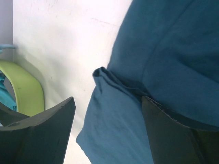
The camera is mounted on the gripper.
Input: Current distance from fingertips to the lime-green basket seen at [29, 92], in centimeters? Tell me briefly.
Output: Approximately 29.8cm.
